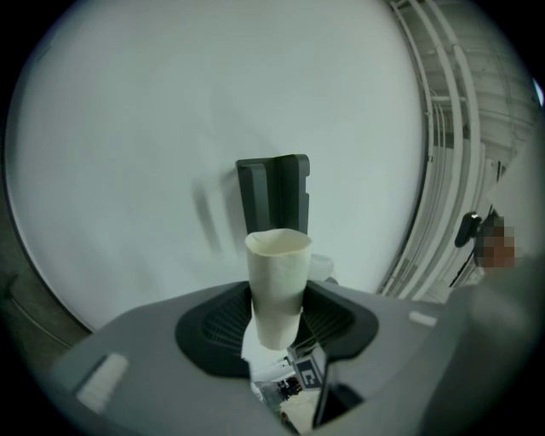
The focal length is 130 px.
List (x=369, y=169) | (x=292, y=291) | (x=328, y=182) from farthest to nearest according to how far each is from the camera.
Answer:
(x=369, y=169) → (x=328, y=182) → (x=292, y=291)

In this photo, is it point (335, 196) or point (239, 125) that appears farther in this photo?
point (335, 196)

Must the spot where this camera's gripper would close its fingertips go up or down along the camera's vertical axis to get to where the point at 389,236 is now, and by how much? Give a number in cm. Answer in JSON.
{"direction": "down", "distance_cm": 6.1}

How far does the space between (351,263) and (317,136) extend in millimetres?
524

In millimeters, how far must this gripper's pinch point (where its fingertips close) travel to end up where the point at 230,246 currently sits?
200

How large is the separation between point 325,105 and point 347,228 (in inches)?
14.93

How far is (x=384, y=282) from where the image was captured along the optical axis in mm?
1183

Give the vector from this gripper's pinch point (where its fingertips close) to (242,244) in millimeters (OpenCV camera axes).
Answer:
(-82, 10, 178)

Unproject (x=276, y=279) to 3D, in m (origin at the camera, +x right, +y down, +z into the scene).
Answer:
(0.001, 0.036, 0.070)

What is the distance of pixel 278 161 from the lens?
9.32 inches

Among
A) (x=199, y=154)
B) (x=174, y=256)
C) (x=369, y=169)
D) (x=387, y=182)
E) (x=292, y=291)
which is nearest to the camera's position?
(x=292, y=291)

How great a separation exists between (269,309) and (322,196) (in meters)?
0.302

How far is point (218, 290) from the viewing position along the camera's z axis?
0.069 m

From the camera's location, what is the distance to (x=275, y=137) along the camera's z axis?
0.760ft

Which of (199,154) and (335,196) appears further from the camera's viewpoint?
(335,196)

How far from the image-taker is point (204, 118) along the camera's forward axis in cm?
17.8

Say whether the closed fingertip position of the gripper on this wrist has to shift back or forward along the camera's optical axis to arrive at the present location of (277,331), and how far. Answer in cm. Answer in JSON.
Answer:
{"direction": "back", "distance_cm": 2.6}

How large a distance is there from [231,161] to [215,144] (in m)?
0.043

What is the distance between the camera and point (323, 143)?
27.2 cm

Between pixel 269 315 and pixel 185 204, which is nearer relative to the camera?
pixel 269 315

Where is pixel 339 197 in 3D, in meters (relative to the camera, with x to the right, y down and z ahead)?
(0.188, -0.056, 0.349)

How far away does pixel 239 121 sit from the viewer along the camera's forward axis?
0.200 m

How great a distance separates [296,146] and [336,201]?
0.196 m

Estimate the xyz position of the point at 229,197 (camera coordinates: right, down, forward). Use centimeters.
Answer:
(-8.8, -3.8, 24.2)

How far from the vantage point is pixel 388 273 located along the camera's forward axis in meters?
1.096

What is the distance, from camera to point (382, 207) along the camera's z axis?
0.472 m

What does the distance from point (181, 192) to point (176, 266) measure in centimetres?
17.5
